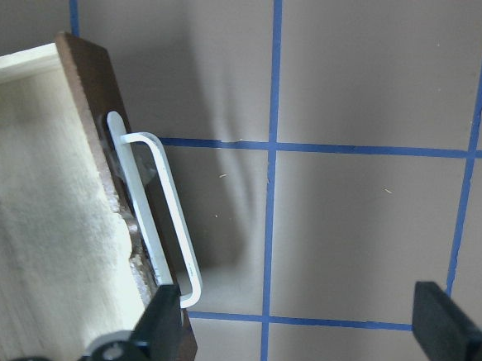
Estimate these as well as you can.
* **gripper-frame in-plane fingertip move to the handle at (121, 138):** 13.6 cm to the left, 5.3 cm up
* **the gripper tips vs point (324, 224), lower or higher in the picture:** lower
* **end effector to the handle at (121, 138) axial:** 17.1 cm
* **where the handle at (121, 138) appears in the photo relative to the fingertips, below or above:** above
